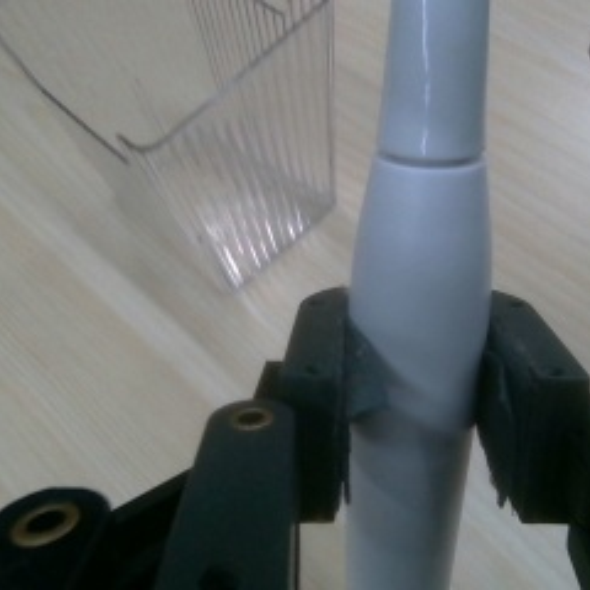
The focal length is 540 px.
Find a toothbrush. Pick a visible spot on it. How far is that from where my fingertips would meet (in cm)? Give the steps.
Where the fingertips would meet: pixel (402, 335), depth ≈ 11.2 cm
Toothbrush: pixel (421, 274), depth ≈ 8.2 cm
Forward = object depth − fingertip depth = 8.2 − 11.2 = -3.0 cm
Right of the fingertips ≈ 0.1 cm
Down from the fingertips ≈ -1.2 cm
Distance = √(forward² + right² + down²) = √((-3.0)² + 0.1² + (-1.2)²) = 3.2 cm
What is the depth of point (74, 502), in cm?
6.1
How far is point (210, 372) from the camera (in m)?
0.244
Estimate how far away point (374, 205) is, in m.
0.084
